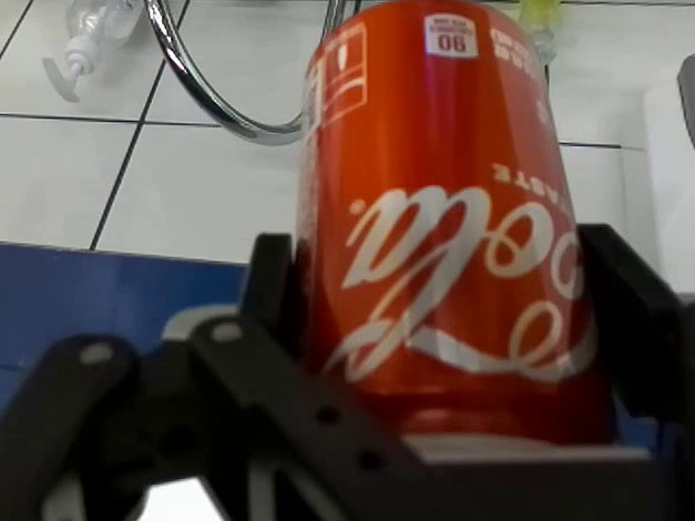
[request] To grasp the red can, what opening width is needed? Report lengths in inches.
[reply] 2.0
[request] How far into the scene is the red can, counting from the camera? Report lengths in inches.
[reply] 5.8
